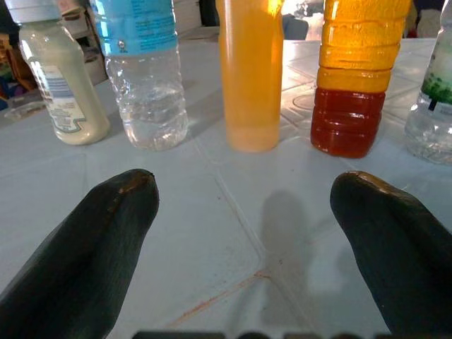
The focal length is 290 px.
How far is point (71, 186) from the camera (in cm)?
25.5
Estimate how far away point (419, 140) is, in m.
0.243
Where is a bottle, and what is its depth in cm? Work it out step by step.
Pixel: (52, 54)
Edges: (35, 77), (83, 57)
Size in pixels = sqrt((83 - 35)^2 + (77 - 57)^2) = 52 px
Actual size ≈ 5.0 cm
Distance from the camera = focal length * actual size / size in pixels = 290 * 5.0 / 52 = 27.9 cm
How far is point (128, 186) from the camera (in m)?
0.079
